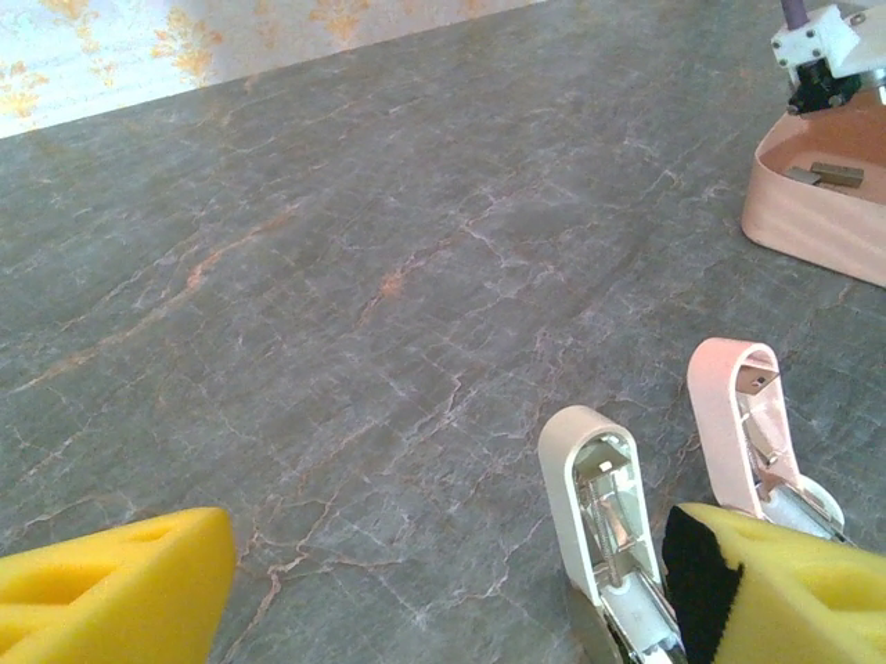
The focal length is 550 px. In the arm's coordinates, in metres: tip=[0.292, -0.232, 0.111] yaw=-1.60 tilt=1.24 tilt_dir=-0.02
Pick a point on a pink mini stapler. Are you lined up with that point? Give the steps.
Pink mini stapler: pixel (734, 415)
Where the gripper would land if lowered straight down: below the picture
Error right in the picture ≈ 0.083 m
Error up in the picture ≈ 0.051 m
Picture right, in the arm's axes = (cos(yaw), sin(yaw)) = (cos(-1.60), sin(-1.60)) = (-0.029, -1.000)
Picture up, in the arm's axes = (-sin(yaw), cos(yaw)) = (1.000, -0.029)
Move = error right × picture right + error up × picture up = 0.083 × (-0.029, -1.000) + 0.051 × (1.000, -0.029) = (0.049, -0.084) m
Goal = tip + move = (0.292, -0.232) + (0.049, -0.084) = (0.341, -0.316) m
Length of the move = √(0.049² + (-0.084)²) = 0.097 m
Lined up (within 0.02 m)? 0.097 ≥ 0.02, so no
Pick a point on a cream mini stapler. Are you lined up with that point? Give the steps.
Cream mini stapler: pixel (598, 505)
Where the gripper would land if lowered straight down: below the picture
Error right in the picture ≈ 0.040 m
Error up in the picture ≈ 0.027 m
Picture right, in the arm's axes = (cos(yaw), sin(yaw)) = (cos(-1.60), sin(-1.60)) = (-0.029, -1.000)
Picture up, in the arm's axes = (-sin(yaw), cos(yaw)) = (1.000, -0.029)
Move = error right × picture right + error up × picture up = 0.040 × (-0.029, -1.000) + 0.027 × (1.000, -0.029) = (0.026, -0.041) m
Goal = tip + move = (0.292, -0.232) + (0.026, -0.041) = (0.318, -0.273) m
Length of the move = √(0.026² + (-0.041)²) = 0.049 m
Lined up (within 0.02 m)? 0.049 ≥ 0.02, so no
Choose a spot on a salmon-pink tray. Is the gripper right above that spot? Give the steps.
Salmon-pink tray: pixel (817, 222)
Where the gripper would land if lowered straight down: below the picture
Error right in the picture ≈ 0.179 m
Error up in the picture ≈ 0.180 m
Picture right, in the arm's axes = (cos(yaw), sin(yaw)) = (cos(-1.60), sin(-1.60)) = (-0.029, -1.000)
Picture up, in the arm's axes = (-sin(yaw), cos(yaw)) = (1.000, -0.029)
Move = error right × picture right + error up × picture up = 0.179 × (-0.029, -1.000) + 0.180 × (1.000, -0.029) = (0.175, -0.184) m
Goal = tip + move = (0.292, -0.232) + (0.175, -0.184) = (0.467, -0.416) m
Length of the move = √(0.175² + (-0.184)²) = 0.254 m
Lined up (within 0.02 m)? 0.254 ≥ 0.02, so no
